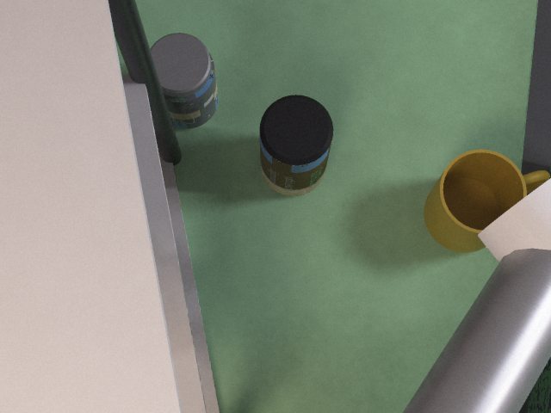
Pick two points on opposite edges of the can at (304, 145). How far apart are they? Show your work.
Physical size ~ 6.3 cm
Edges: (260, 145), (331, 145)
Size in pixels = 331 - 260 = 71 px
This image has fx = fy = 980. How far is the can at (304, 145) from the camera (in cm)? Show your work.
Distance = focal length * physical size / size in pixels = 980 * 6.3 / 71 = 87.0 cm
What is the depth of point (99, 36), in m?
0.528
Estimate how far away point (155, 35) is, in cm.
101.7
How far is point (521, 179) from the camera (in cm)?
88.8
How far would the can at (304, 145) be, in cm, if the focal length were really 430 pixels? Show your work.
Distance = focal length * physical size / size in pixels = 430 * 6.3 / 71 = 38.2 cm
